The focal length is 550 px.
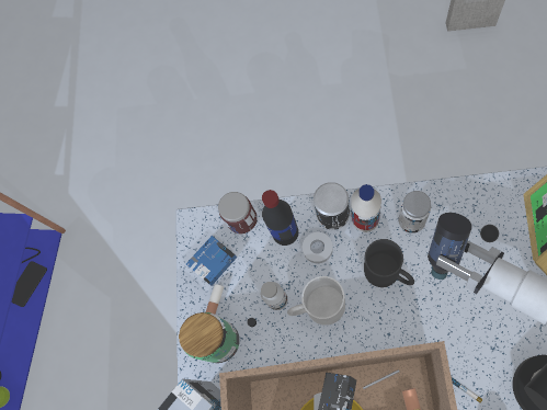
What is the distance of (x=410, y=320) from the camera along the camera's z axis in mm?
1126

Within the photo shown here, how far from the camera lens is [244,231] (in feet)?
4.028

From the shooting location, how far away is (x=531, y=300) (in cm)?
84.3

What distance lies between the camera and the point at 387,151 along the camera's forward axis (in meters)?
2.030

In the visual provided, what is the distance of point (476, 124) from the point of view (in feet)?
6.607

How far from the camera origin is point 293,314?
112.4 cm

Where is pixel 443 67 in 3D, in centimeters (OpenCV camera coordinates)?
(67.8, -55.2, 211.4)

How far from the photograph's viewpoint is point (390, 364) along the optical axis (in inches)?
43.34

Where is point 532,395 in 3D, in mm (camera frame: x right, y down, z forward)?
(467, 345, 946)

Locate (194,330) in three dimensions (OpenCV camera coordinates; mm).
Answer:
(-142, 230, 1035)

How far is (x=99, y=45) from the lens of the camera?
7.777 ft

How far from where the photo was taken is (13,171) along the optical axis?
2.224m
